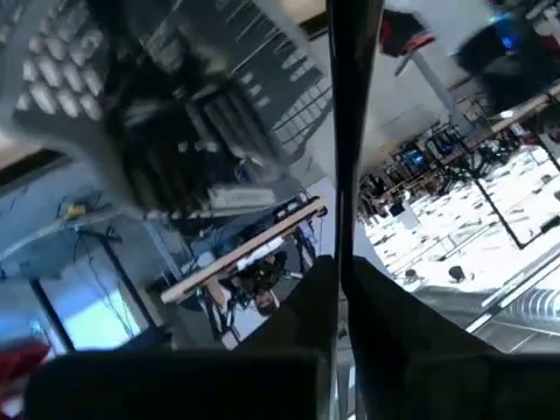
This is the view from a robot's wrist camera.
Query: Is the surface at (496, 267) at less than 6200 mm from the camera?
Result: yes
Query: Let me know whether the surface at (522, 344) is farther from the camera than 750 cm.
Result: no
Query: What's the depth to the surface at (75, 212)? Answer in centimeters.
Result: approx. 229.7 cm
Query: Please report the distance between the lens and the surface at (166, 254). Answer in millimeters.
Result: approx. 2700 mm
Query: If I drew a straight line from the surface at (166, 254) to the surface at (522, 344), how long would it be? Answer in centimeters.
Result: approx. 310.4 cm
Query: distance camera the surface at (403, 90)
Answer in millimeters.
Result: approx. 3711 mm
